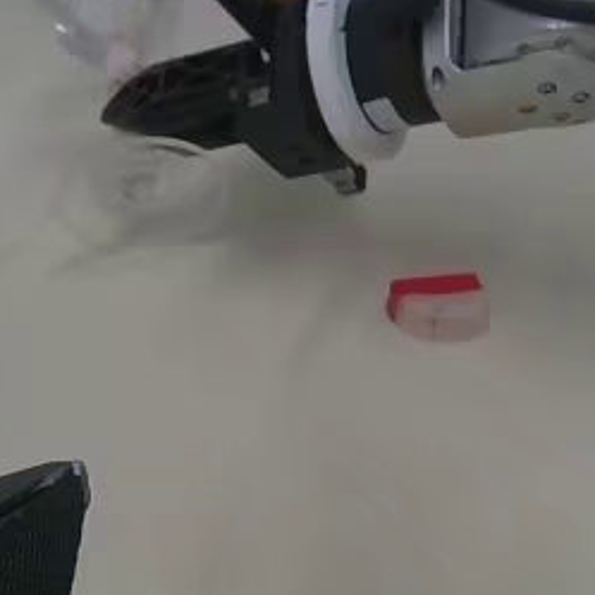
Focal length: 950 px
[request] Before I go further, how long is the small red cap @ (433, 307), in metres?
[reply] 0.039m
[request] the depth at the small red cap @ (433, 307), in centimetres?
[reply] 34.5cm
